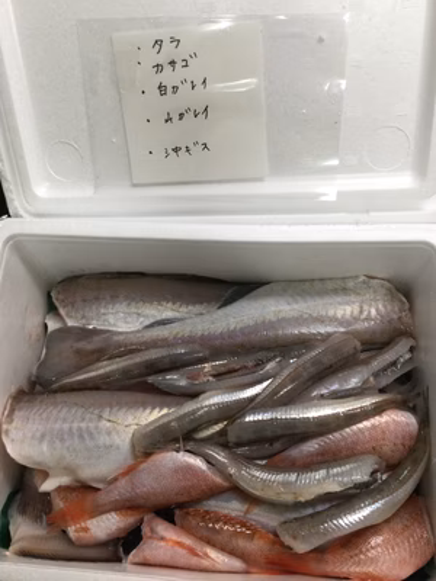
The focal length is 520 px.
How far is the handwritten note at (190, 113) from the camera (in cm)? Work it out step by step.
Endpoints: (191, 26), (191, 183)
Physical size ≈ 12.4 cm
Apparent size = 183 − 26 = 157 px
Distance from the camera = focal length × physical size / apparent size = 520 × 12.4 / 157 = 41.1 cm
